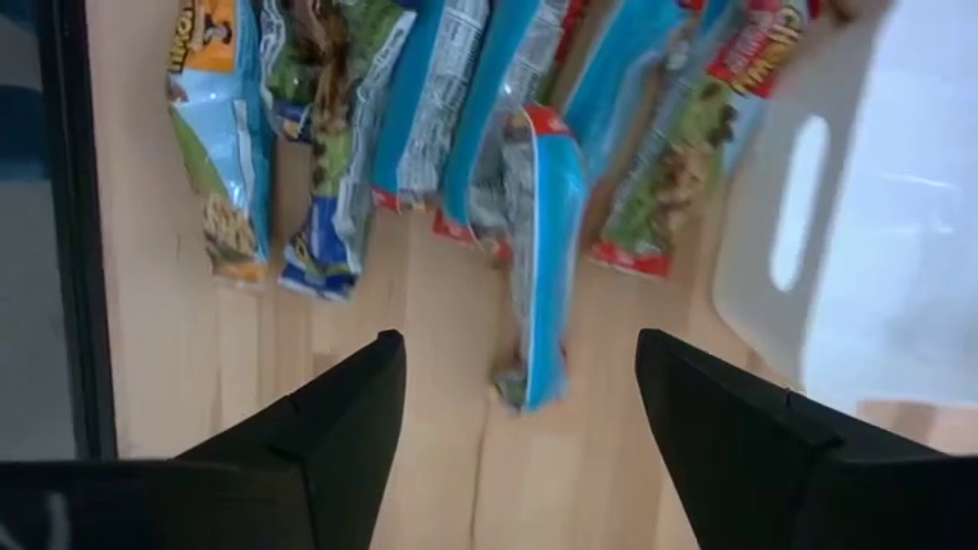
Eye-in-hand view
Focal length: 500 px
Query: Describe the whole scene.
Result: Several snack bars in shiny, colorful wrappers lie across the top of a light wooden surface, with one blue and silver one sticking out toward the middle. Two black gripper fingers reach in from the bottom corners. A white plastic container is on the right, and a black edge runs down the left.
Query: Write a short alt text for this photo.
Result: A robot gripper's black fingers point toward wrapped snack bars on a light wooden surface.
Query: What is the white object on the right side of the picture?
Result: It is a white plastic bin or container with an oval handle slot.
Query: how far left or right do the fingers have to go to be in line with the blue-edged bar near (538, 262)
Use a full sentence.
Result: The lateral shift required before the jaws line up with the blue-edged bar near (538, 262) is 0.8 cm right.
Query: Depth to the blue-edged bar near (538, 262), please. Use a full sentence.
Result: The distance from the camera to the blue-edged bar near (538, 262) is 18.3 cm.
